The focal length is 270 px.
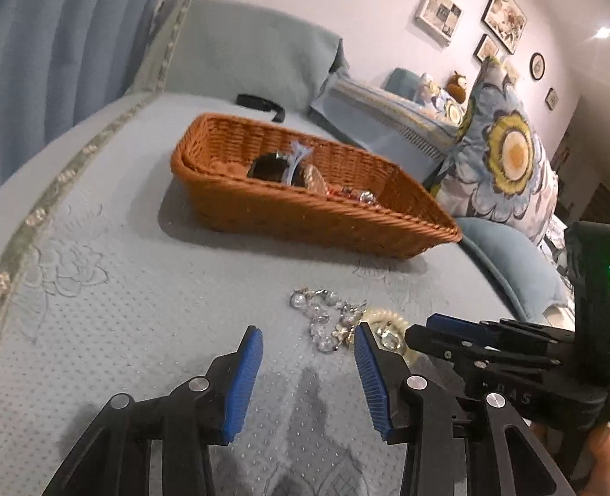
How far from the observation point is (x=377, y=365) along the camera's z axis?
8.0 centimetres

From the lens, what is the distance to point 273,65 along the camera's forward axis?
0.924 metres

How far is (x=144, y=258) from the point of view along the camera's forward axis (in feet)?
0.570

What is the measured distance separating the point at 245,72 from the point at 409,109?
2.125 ft

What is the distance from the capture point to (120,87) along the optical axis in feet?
2.350

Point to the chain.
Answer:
(323,313)

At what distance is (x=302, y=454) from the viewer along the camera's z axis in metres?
0.108

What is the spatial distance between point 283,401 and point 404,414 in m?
0.090

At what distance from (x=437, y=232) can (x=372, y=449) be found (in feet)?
0.640

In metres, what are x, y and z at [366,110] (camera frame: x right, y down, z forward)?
(0.197, -0.449, 0.789)

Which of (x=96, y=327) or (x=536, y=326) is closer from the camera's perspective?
(x=96, y=327)

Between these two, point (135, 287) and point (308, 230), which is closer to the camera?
point (135, 287)

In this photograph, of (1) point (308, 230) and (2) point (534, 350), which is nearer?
(2) point (534, 350)

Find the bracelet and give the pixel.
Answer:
(383, 319)

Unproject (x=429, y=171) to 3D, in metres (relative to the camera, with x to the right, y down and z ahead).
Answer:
(0.277, -0.174, 0.551)

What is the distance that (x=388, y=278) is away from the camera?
0.257m

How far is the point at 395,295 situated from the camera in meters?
0.240

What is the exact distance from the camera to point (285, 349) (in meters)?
0.159

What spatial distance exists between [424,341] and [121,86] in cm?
117.8
